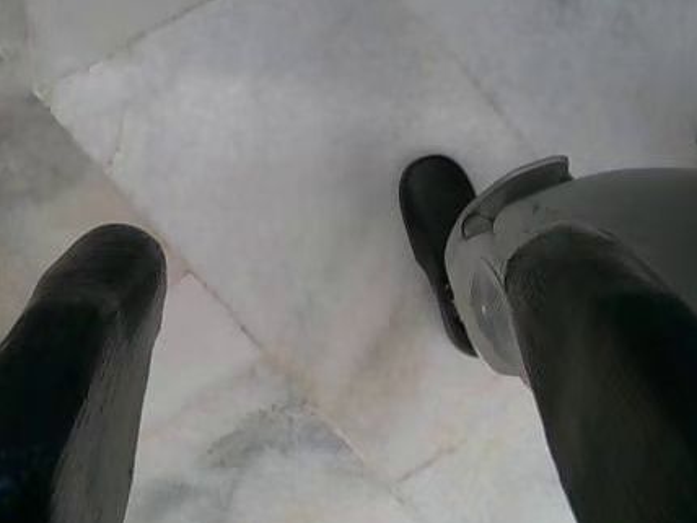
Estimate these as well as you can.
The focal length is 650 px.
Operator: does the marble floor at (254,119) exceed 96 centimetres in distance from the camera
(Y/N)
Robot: N
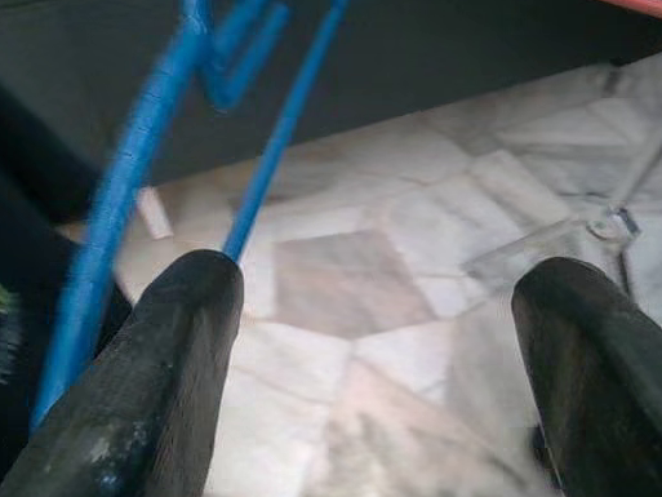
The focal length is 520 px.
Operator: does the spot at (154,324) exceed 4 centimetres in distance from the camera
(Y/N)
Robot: Y
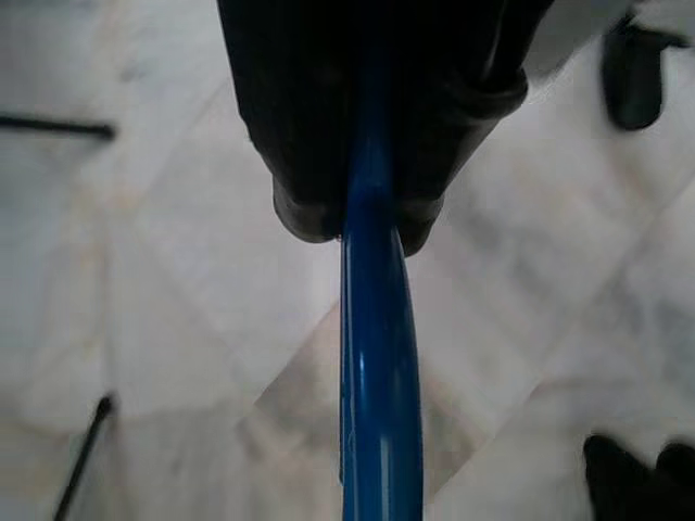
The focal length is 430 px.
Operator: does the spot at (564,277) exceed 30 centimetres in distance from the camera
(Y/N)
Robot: Y
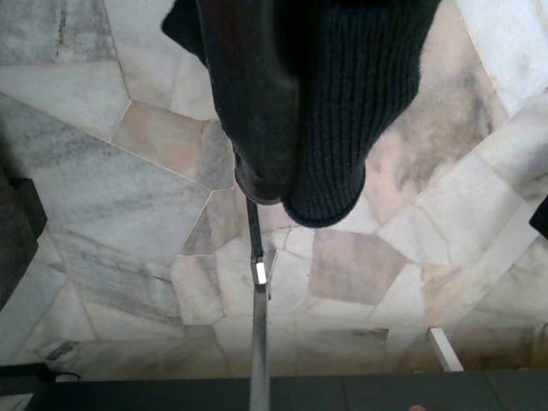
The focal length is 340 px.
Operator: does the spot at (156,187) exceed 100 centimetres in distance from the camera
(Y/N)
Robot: N
